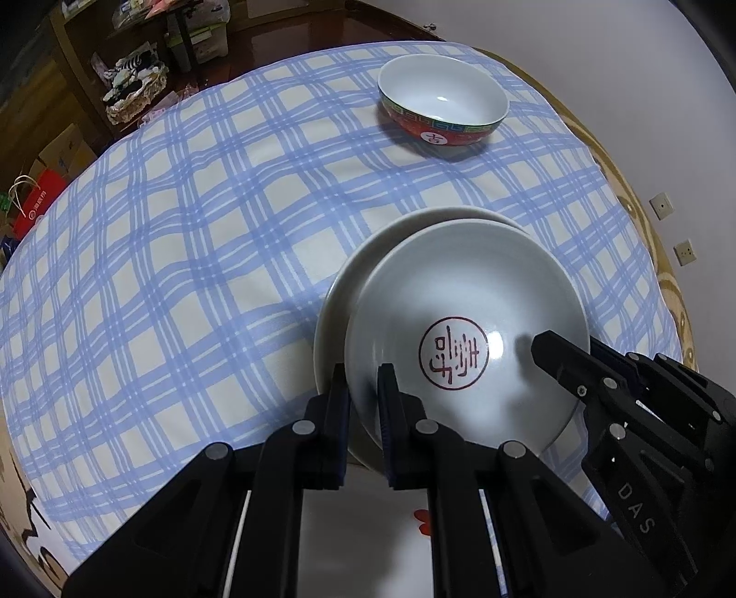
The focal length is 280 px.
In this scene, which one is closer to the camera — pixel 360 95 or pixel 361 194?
pixel 361 194

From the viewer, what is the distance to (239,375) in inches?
6.23

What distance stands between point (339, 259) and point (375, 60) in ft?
0.858

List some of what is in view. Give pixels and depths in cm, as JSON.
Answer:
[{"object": "stamped plate", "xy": [464, 340], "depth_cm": 14.7}]

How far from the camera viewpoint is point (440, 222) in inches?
5.06

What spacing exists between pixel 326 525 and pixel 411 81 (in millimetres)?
358

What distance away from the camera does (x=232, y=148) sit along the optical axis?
0.203 m

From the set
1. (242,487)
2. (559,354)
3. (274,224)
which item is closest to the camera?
(242,487)

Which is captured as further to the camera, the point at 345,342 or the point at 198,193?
the point at 198,193

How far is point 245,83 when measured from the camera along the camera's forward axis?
0.222 meters

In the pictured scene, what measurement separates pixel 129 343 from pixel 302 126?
22.8 cm

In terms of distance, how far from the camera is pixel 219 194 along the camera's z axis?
19.2 centimetres

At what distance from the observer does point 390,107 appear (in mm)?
181

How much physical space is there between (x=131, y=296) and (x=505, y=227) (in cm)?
24.7

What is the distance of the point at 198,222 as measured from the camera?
0.605 feet

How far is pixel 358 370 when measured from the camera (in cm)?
11.4

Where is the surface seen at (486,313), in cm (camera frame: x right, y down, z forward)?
(6.7, 0.8, 14.6)

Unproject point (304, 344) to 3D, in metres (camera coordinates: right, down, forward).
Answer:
(-0.036, 0.027, 0.165)
